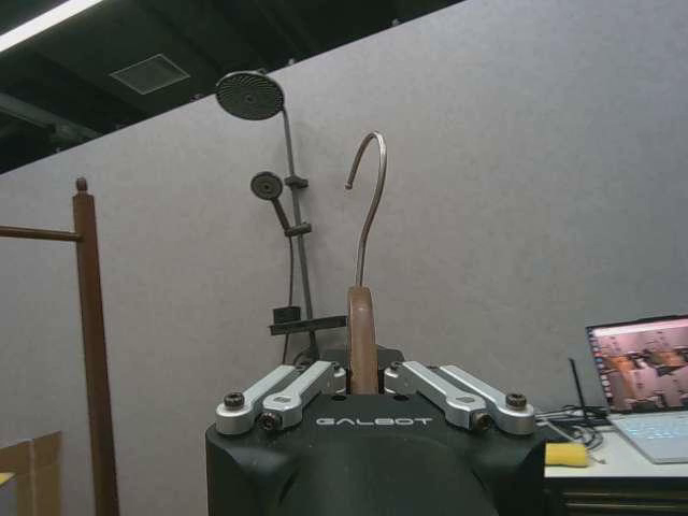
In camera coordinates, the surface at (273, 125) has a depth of 175 cm.
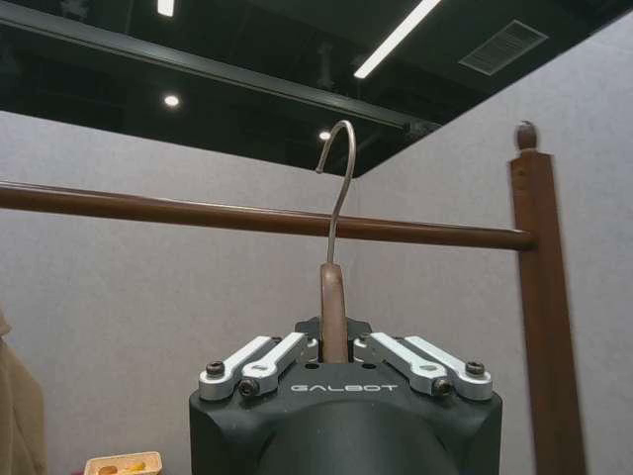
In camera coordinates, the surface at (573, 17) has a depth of 308 cm.
